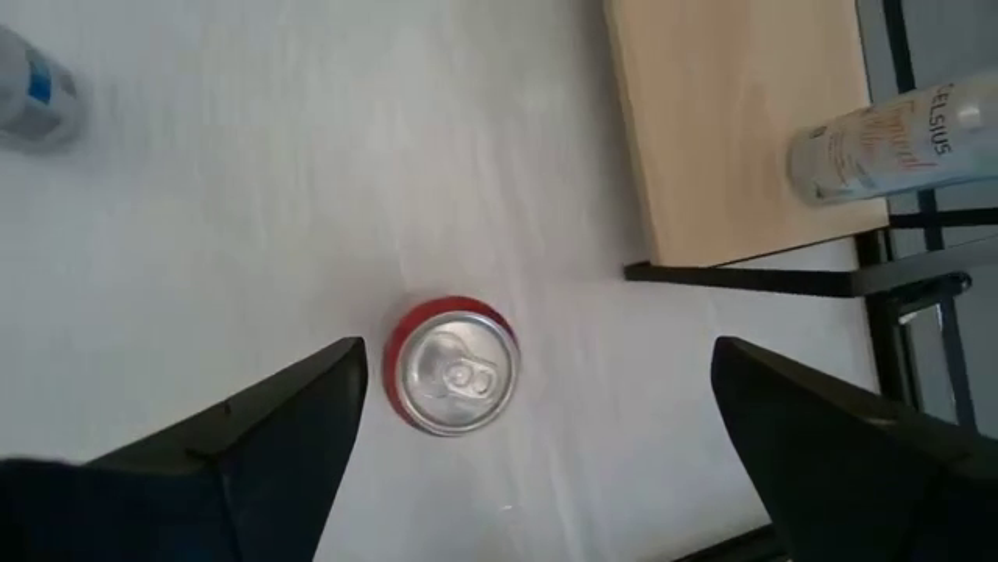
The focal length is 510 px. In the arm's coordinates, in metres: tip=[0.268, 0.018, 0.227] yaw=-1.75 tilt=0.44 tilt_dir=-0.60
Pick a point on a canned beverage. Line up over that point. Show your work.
Canned beverage: at (452, 350)
Spot straight below the gripper: (471, 328)
Error right in the picture ≈ -0.008 m
Error up in the picture ≈ -0.010 m
Picture right, in the arm's axes = (cos(yaw), sin(yaw)) = (cos(-1.75), sin(-1.75)) = (-0.178, -0.984)
Picture up, in the arm's axes = (-sin(yaw), cos(yaw)) = (0.984, -0.178)
Move = error right × picture right + error up × picture up = -0.008 × (-0.178, -0.984) + (-0.010) × (0.984, -0.178) = (-0.008, 0.010) m
Goal = tip + move = (0.268, 0.018) + (-0.008, 0.010) = (0.260, 0.028) m
Distance to move = √((-0.008)² + 0.010²) = 0.013 m
Lined up before moving (within 0.02 m)? 0.013 < 0.02, so yes
